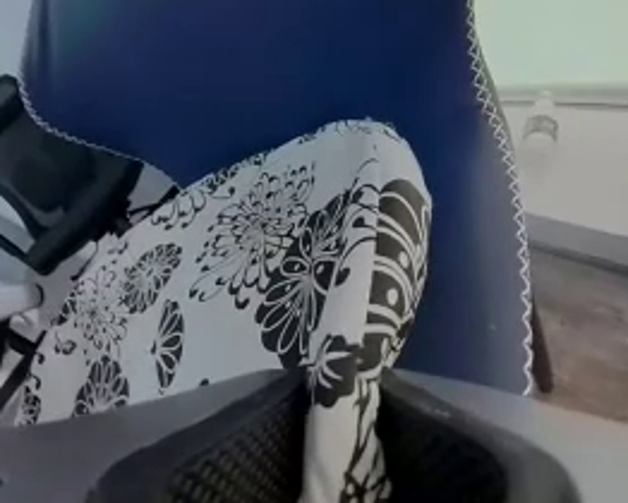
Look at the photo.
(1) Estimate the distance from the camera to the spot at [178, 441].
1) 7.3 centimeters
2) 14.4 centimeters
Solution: 1
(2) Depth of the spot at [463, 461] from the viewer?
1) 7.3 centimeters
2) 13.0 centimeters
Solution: 1
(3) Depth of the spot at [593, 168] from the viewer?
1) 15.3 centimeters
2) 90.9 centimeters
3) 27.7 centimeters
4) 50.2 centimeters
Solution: 4
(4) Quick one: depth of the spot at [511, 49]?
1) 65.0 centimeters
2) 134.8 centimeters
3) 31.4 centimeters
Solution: 1
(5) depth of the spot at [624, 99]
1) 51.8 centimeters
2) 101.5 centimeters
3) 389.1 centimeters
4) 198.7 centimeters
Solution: 1
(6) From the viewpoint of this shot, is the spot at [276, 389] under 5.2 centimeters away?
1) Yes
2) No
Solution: 2
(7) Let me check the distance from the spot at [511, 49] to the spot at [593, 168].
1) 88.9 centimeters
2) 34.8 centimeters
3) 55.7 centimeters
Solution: 2
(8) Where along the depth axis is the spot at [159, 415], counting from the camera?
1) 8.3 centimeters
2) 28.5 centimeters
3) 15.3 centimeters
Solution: 1
